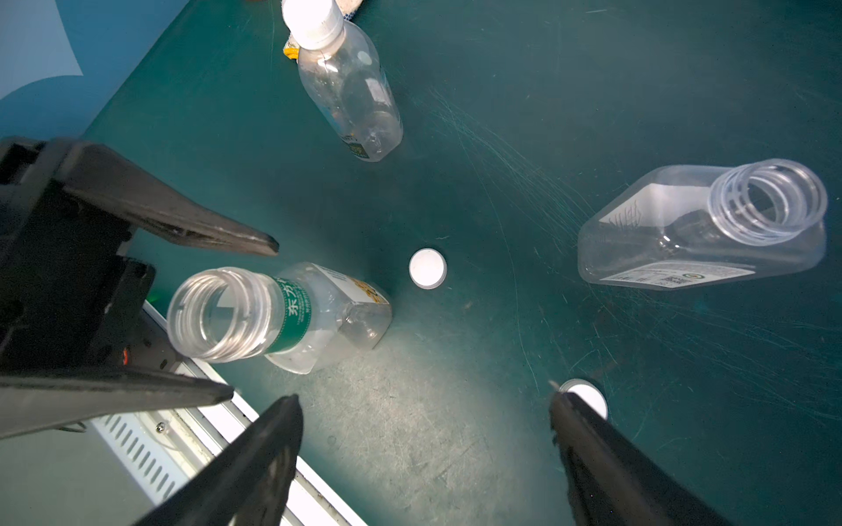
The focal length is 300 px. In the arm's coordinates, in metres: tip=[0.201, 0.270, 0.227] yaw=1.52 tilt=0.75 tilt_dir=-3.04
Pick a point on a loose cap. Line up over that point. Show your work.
Loose cap: at (428, 268)
Going straight down, the gripper lands at: (452, 361)
Offset right in the picture ≈ -0.025 m
Offset up in the picture ≈ 0.089 m
Picture right, in the arm's axes = (cos(yaw), sin(yaw)) = (cos(1.52), sin(1.52)) = (0.051, 0.999)
Picture up, in the arm's axes = (-sin(yaw), cos(yaw)) = (-0.999, 0.051)
Move = offset right × picture right + offset up × picture up = -0.025 × (0.051, 0.999) + 0.089 × (-0.999, 0.051) = (-0.090, -0.020) m
Target = tip + move = (0.201, 0.270) + (-0.090, -0.020) = (0.111, 0.250) m
Distance to move = √((-0.090)² + (-0.020)²) = 0.092 m
Already lined up (within 0.02 m)? 0.092 ≥ 0.02, so no
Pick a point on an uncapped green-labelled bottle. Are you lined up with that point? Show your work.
Uncapped green-labelled bottle: at (292, 314)
Going straight down, the gripper lands at: (452, 361)
Offset right in the picture ≈ -0.082 m
Offset up in the picture ≈ 0.033 m
Picture right, in the arm's axes = (cos(yaw), sin(yaw)) = (cos(1.52), sin(1.52)) = (0.051, 0.999)
Picture up, in the arm's axes = (-sin(yaw), cos(yaw)) = (-0.999, 0.051)
Move = offset right × picture right + offset up × picture up = -0.082 × (0.051, 0.999) + 0.033 × (-0.999, 0.051) = (-0.037, -0.080) m
Target = tip + move = (0.201, 0.270) + (-0.037, -0.080) = (0.164, 0.190) m
Distance to move = √((-0.037)² + (-0.080)²) = 0.088 m
Lined up (within 0.02 m)? 0.088 ≥ 0.02, so no
